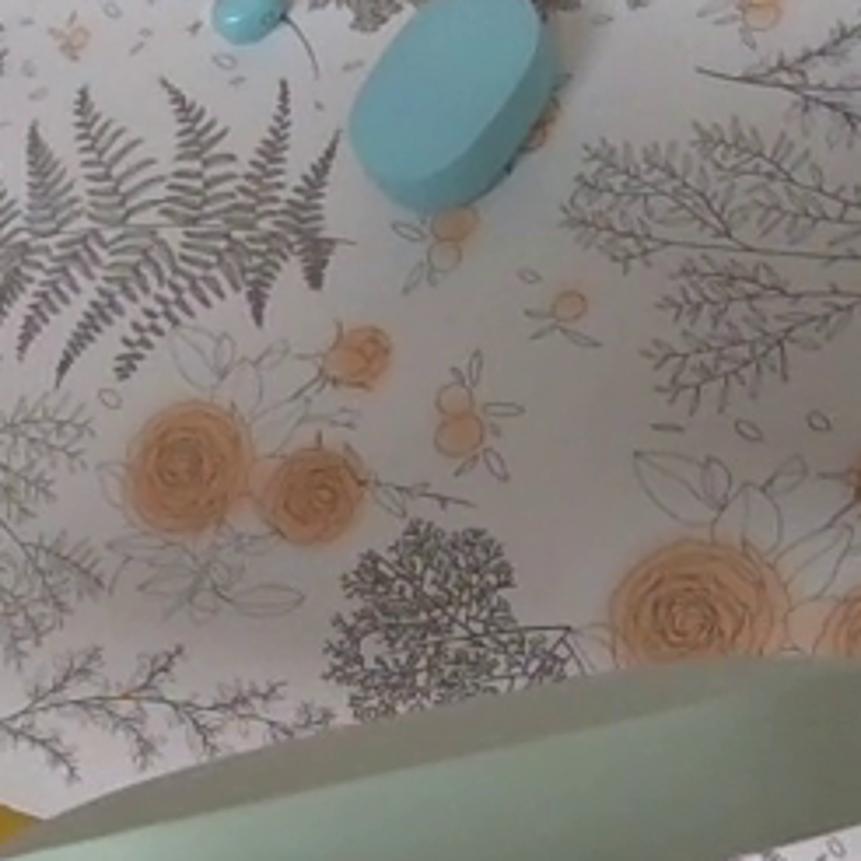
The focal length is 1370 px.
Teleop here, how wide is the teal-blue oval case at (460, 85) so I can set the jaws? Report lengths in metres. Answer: 0.058 meters.
